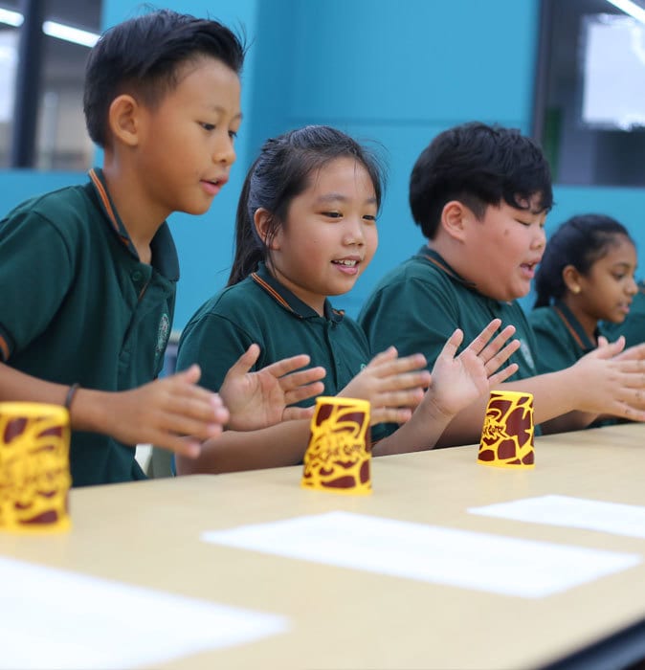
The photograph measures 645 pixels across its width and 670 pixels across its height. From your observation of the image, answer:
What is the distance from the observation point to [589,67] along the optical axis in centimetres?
411

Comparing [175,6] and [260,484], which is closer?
[260,484]

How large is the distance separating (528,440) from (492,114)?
2.97m

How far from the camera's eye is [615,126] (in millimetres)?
4098

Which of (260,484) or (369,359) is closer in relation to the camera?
(260,484)

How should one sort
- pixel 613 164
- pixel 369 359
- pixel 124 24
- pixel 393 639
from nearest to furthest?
pixel 393 639 < pixel 124 24 < pixel 369 359 < pixel 613 164

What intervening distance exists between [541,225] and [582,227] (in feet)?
2.29

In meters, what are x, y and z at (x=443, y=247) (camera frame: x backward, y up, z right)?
(-2.33, 0.21, 0.29)

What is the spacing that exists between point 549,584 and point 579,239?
2.28 metres

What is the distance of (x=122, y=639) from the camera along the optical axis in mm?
583

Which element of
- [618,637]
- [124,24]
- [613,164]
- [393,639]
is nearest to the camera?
[393,639]

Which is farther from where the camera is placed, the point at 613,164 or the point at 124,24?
the point at 613,164

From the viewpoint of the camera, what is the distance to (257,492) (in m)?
1.09

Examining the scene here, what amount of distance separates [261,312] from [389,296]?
419 mm

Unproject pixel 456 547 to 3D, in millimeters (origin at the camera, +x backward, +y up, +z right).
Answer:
(-892, -193, 122)

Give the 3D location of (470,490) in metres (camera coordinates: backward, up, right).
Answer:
(-1.23, -0.19, 0.19)

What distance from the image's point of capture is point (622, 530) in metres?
1.04

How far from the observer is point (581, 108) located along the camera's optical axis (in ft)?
13.6

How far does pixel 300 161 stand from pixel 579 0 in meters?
2.75

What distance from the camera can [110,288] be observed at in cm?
143

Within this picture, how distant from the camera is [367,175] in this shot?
6.34ft

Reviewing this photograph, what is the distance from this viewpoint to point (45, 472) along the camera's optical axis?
2.74 feet

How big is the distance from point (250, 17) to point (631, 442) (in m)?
3.06
